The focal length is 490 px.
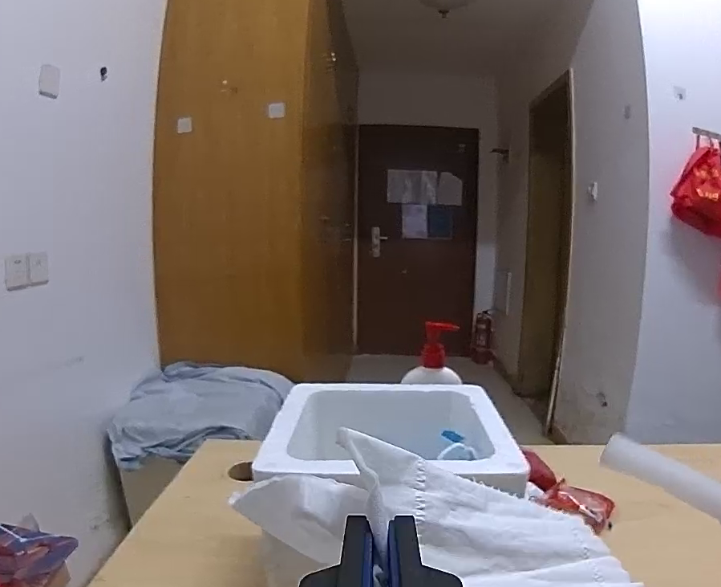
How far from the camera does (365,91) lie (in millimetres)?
4190

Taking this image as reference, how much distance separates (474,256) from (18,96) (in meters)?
3.785

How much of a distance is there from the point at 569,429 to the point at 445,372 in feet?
6.704

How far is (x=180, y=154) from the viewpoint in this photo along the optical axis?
5.857 feet

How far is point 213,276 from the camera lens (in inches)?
72.13

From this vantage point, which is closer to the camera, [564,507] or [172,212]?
[564,507]

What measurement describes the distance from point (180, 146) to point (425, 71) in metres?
2.993

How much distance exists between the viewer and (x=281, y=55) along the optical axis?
1724 millimetres

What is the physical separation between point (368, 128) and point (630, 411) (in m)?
3.324

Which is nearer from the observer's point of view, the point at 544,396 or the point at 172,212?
the point at 172,212

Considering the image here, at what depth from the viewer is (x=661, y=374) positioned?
1.649 metres

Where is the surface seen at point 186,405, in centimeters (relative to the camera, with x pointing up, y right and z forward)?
(-35.1, -58.1, 153.9)

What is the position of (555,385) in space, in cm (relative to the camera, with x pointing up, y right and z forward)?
(-47.1, 107.1, 253.1)

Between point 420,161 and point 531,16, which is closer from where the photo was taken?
point 531,16

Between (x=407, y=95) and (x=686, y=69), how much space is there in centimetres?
290.2

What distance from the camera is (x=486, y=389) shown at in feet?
11.184

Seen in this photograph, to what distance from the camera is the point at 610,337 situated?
1.902 metres

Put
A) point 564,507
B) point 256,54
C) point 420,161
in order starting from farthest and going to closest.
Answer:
point 420,161 > point 256,54 > point 564,507

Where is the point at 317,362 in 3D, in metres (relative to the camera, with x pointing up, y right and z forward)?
(-0.308, -0.195, 2.201)

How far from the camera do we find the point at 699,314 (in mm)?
1610

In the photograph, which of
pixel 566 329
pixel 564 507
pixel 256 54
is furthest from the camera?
pixel 566 329

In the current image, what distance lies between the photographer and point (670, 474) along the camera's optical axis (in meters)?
0.163

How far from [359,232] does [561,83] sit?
7.476 feet
